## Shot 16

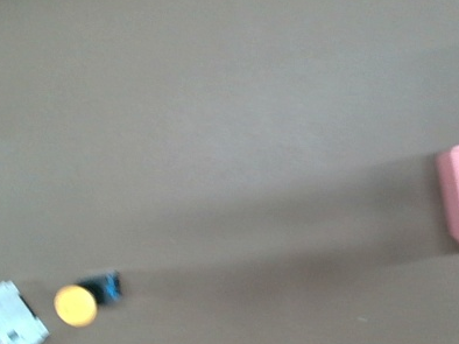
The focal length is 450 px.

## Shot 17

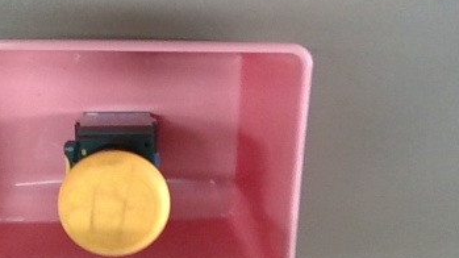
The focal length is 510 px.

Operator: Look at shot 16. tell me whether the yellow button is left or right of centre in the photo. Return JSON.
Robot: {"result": "left"}
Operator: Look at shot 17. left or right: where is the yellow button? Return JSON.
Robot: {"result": "left"}
